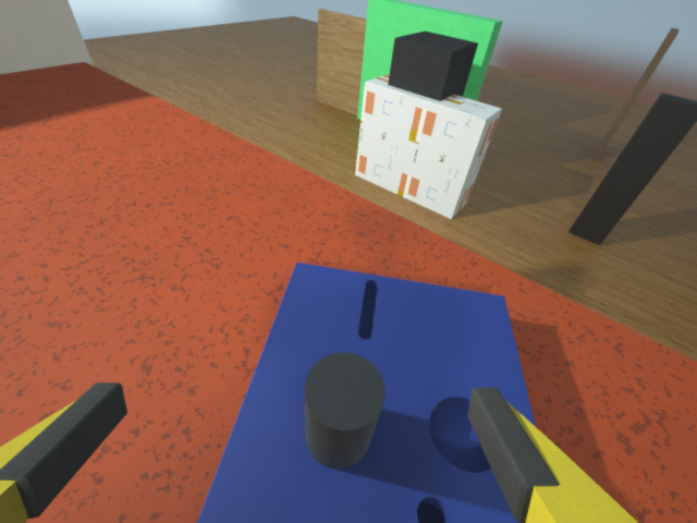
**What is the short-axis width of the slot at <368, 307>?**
0.4 inches

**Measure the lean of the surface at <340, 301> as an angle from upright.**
90 degrees

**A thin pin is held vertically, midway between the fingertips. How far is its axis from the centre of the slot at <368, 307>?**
4.6 inches

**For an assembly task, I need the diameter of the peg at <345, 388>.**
1.3 inches

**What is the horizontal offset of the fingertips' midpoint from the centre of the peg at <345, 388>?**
1.4 inches

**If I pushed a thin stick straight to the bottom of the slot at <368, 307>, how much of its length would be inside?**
0.4 inches

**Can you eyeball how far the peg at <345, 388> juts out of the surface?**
1.9 inches

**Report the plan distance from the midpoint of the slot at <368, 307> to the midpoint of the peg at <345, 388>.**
3.3 inches

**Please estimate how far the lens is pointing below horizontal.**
44 degrees

